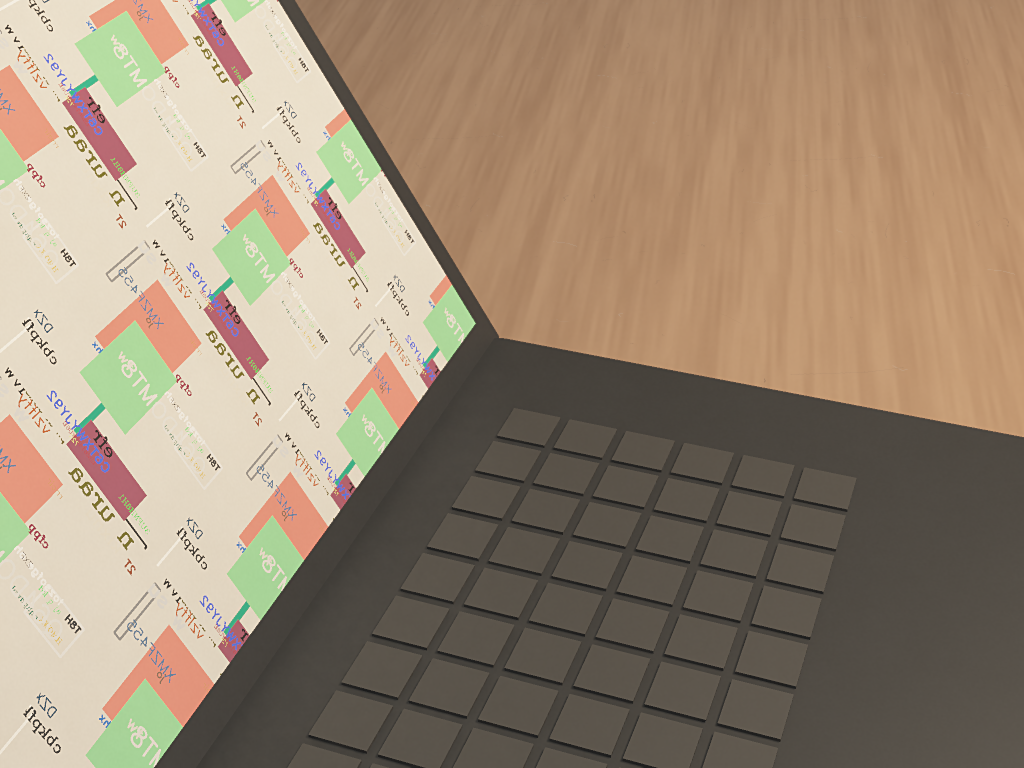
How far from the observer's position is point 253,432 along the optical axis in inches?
16.36

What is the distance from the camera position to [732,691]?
0.386m

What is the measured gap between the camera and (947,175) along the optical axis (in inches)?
25.70

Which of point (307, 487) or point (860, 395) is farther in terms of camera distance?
point (860, 395)

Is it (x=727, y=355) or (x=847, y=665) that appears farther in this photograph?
(x=727, y=355)

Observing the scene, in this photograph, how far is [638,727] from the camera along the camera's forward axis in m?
0.376

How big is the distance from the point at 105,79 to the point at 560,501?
0.579 ft

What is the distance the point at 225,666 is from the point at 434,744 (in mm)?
58

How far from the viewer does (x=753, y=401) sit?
0.494 m

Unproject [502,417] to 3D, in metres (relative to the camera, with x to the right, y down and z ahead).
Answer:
(-0.003, 0.011, 0.488)

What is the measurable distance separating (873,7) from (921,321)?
0.324m

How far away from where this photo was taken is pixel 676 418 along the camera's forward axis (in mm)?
486

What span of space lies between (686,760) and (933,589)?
0.097 meters

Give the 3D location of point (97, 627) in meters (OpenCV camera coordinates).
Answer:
(-0.098, 0.057, 0.355)

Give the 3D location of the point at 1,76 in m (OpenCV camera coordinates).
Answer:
(-0.128, -0.077, 0.376)

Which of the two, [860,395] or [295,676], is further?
[860,395]

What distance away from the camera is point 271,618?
1.321ft

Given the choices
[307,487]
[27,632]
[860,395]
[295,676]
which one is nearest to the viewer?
[27,632]

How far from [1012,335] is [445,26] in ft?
1.240

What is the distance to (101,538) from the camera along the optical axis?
363mm

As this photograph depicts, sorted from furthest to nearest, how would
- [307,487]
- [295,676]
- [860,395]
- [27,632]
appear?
[860,395], [307,487], [295,676], [27,632]

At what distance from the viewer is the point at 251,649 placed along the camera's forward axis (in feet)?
1.292

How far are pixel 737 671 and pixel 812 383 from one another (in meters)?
0.158
